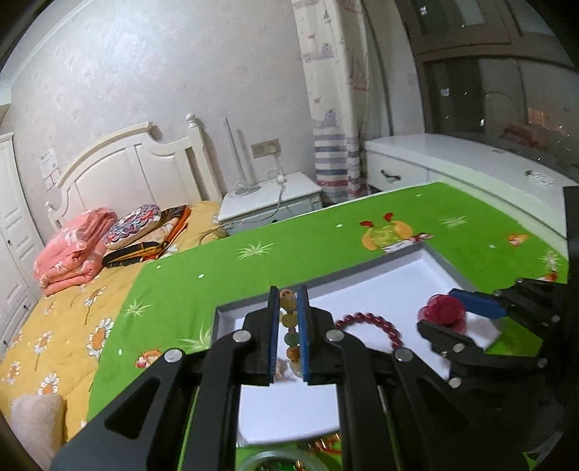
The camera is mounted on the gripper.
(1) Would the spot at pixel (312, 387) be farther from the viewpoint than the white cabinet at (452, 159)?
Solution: Nope
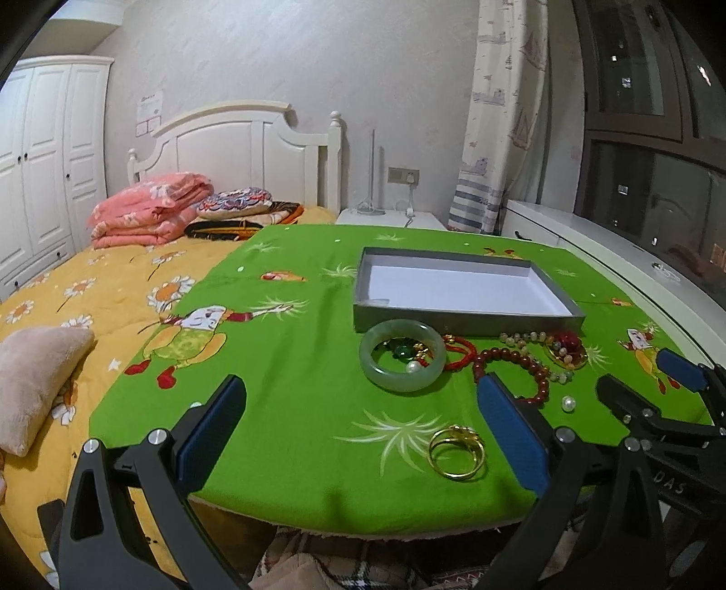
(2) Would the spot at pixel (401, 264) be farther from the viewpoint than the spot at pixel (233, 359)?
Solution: Yep
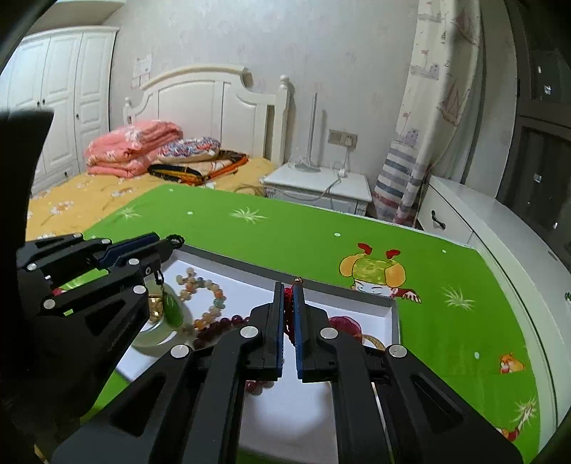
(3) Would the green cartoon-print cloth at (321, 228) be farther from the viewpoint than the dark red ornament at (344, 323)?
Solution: Yep
